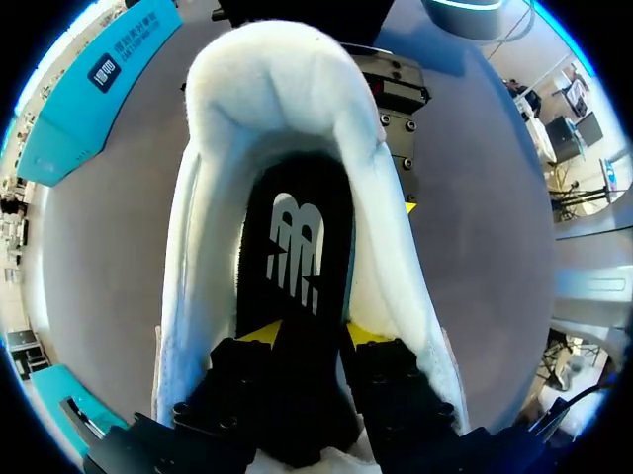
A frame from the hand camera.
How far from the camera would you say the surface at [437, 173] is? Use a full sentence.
The distance between the camera and the surface at [437, 173] comes out to 14.9 cm.

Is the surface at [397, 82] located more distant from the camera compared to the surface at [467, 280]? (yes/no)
No.

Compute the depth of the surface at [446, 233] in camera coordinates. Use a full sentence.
Along the camera's viewing axis, the surface at [446, 233] is 14.4 cm out.

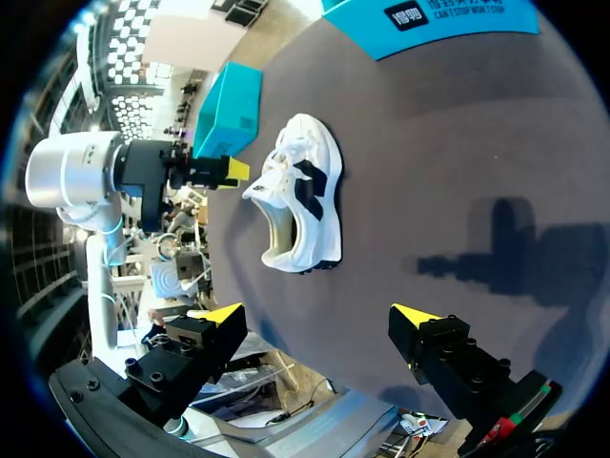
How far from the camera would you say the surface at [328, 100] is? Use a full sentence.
The distance between the camera and the surface at [328, 100] comes out to 34.0 cm.

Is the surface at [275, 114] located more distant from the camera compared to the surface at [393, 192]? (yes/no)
Yes.

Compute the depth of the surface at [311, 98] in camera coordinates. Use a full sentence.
Along the camera's viewing axis, the surface at [311, 98] is 37.2 cm out.

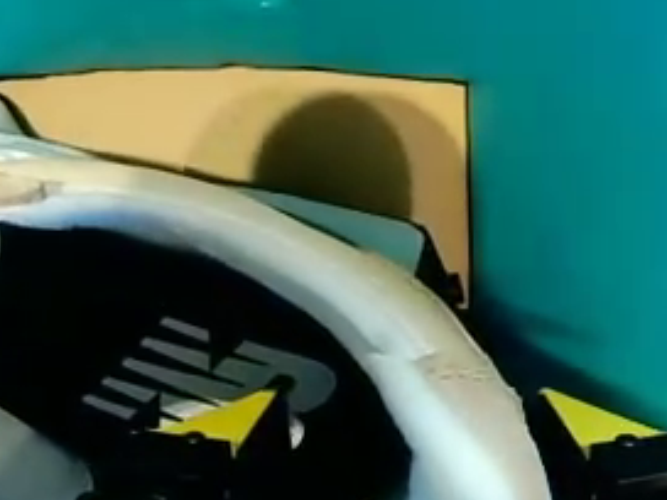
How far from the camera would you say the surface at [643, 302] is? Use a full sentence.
The distance between the camera and the surface at [643, 302] comes out to 8.3 cm.

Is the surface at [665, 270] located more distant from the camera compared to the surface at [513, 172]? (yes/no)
No.

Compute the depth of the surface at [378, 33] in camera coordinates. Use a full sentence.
Along the camera's viewing axis, the surface at [378, 33] is 13.2 cm out.

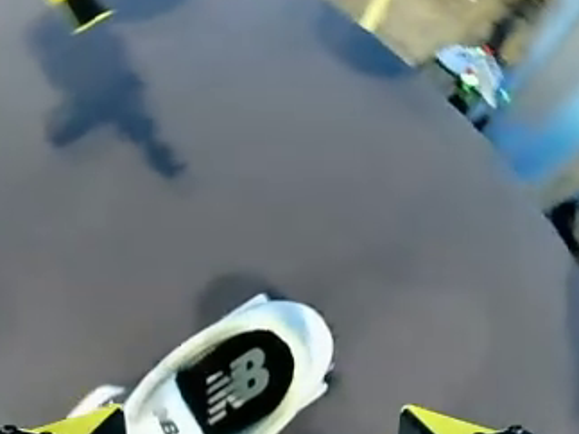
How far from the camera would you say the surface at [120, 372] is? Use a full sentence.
The distance between the camera and the surface at [120, 372] comes out to 26.9 cm.

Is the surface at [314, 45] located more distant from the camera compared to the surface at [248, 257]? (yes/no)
Yes.

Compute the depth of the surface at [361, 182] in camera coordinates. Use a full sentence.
Along the camera's viewing axis, the surface at [361, 182] is 34.2 cm out.

